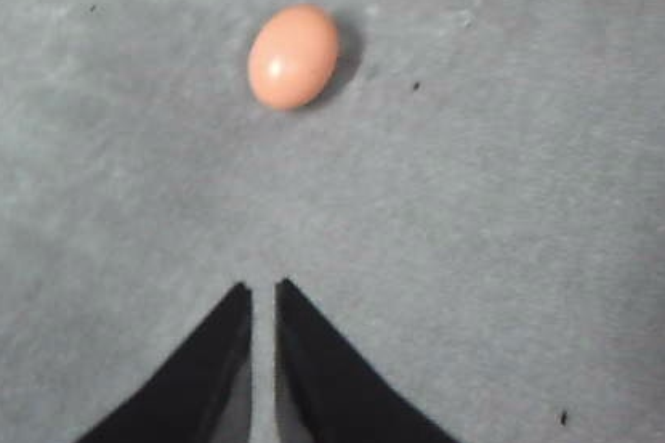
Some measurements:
Is the egg on the gripper's right or left side?

right

In gripper-forward terms, how far away is the egg from the tips? In m, please. Number only.

0.245

